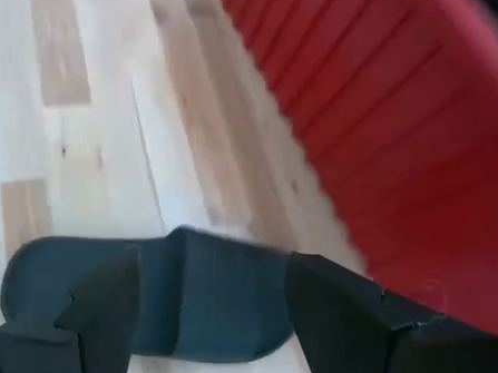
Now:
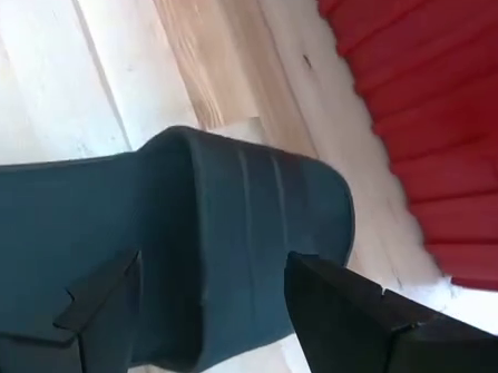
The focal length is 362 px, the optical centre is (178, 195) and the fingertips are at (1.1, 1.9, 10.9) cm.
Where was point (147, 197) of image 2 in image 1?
[165, 259]
